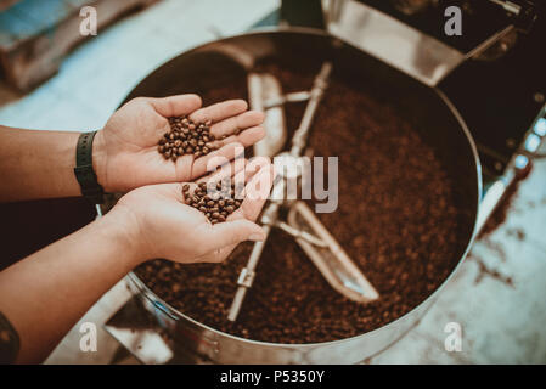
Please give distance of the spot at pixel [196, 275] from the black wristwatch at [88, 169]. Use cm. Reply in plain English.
I get 18.4 cm.
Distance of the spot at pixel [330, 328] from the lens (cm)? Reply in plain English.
Somewhere near 63.0 cm.
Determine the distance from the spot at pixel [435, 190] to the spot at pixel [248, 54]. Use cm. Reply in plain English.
Straight line: 32.7 cm.
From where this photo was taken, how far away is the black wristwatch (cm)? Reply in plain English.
The black wristwatch sits about 58.2 cm away.
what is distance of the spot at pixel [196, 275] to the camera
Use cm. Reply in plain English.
Roughly 65.6 cm from the viewpoint.
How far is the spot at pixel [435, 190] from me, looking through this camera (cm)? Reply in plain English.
Roughly 73.0 cm.
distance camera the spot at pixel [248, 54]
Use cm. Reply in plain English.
It's 75.3 cm away.
